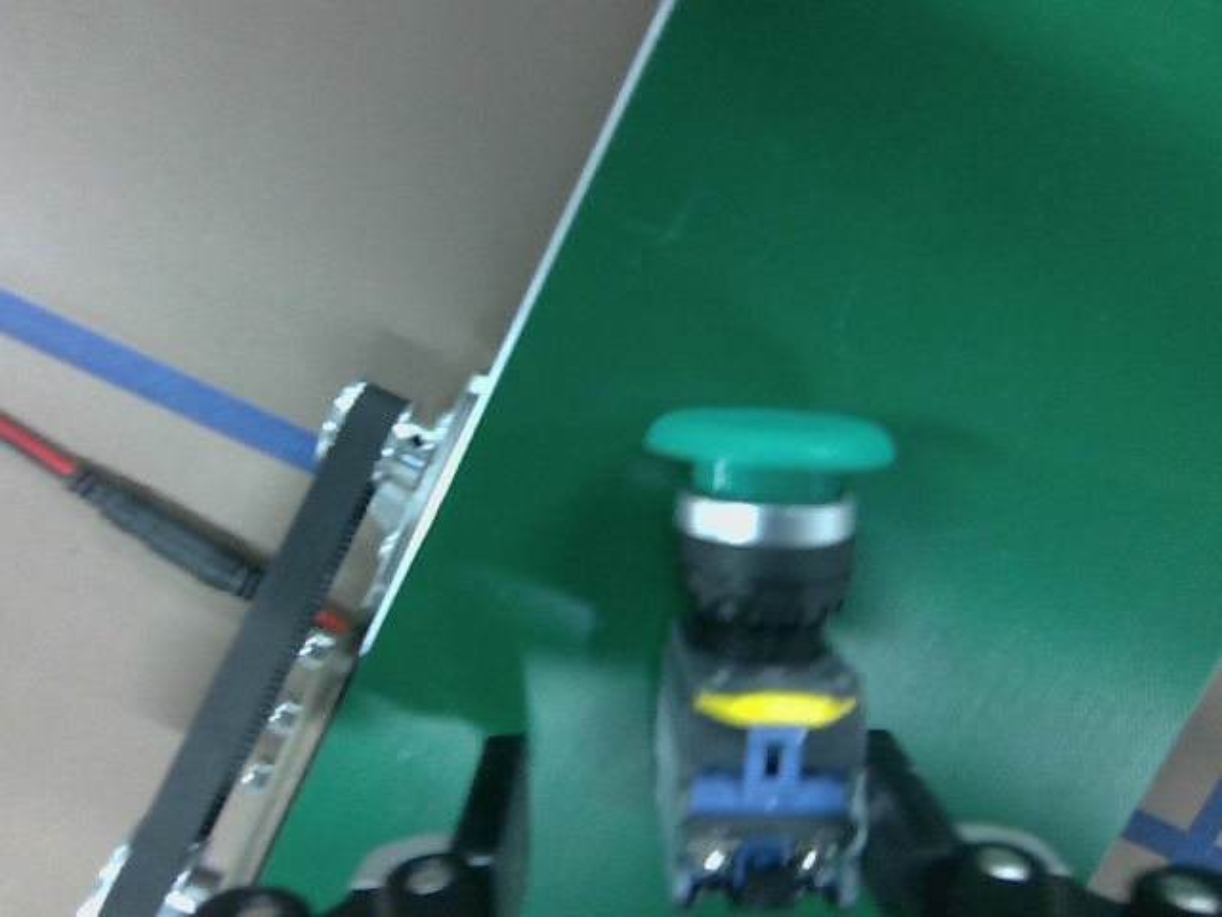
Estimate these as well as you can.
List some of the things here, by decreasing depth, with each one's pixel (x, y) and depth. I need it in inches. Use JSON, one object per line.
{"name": "black cable connector", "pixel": [170, 537], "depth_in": 8.5}
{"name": "black drive belt", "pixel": [233, 711], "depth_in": 6.8}
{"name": "green conveyor belt", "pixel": [990, 235], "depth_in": 6.2}
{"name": "green push button switch", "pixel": [747, 455], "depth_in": 5.7}

